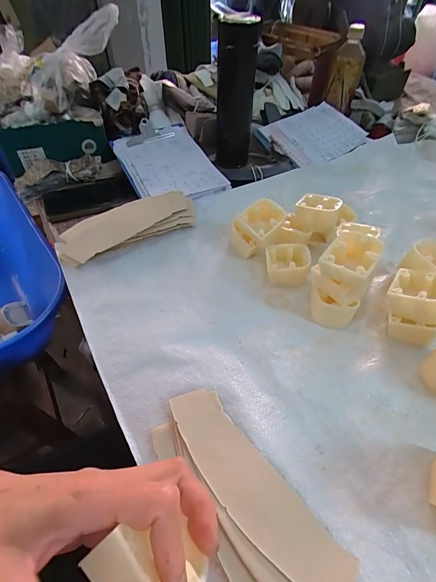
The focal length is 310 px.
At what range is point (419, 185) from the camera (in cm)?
58.7

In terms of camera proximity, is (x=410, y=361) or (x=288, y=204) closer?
(x=410, y=361)

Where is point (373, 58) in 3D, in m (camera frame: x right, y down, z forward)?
(0.405, -0.604, 0.818)

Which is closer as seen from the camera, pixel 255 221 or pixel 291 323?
pixel 291 323

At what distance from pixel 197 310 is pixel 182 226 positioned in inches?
6.39

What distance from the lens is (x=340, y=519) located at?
246 mm

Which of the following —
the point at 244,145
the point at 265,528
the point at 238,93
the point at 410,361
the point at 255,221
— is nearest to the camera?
the point at 265,528

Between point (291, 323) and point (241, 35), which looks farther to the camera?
point (241, 35)

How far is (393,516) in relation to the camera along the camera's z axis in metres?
0.251

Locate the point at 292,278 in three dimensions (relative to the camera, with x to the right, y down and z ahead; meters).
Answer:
(0.097, -0.016, 0.407)

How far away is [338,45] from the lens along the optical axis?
27.52 inches

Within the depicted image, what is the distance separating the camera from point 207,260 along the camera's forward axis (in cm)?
44.2

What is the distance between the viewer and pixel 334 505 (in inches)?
9.98

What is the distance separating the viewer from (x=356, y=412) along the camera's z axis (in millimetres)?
305

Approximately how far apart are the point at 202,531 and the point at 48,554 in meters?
0.076

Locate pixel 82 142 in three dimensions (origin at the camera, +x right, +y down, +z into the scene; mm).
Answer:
(-239, -263, 556)

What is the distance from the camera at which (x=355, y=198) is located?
555 millimetres

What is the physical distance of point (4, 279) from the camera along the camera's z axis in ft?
2.405

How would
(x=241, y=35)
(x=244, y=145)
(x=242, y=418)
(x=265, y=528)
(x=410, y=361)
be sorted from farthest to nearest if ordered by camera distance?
1. (x=244, y=145)
2. (x=241, y=35)
3. (x=410, y=361)
4. (x=242, y=418)
5. (x=265, y=528)

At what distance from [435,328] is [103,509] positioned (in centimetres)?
35.4

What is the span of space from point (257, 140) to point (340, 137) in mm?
194

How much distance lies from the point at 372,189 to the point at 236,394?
47.5 centimetres

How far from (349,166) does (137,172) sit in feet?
1.366
